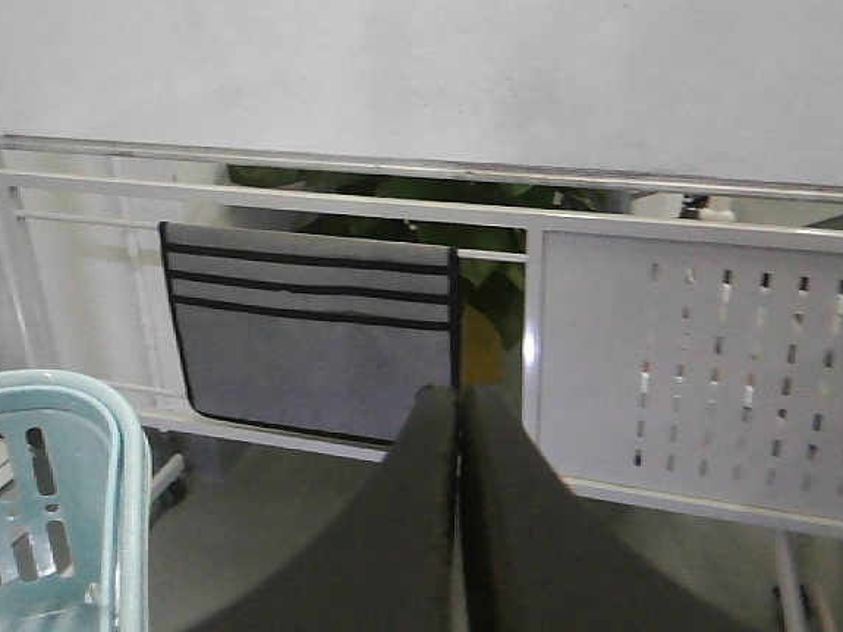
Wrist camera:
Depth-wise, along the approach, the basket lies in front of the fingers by 21.0 centimetres.
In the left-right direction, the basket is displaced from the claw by 20.4 centimetres left.
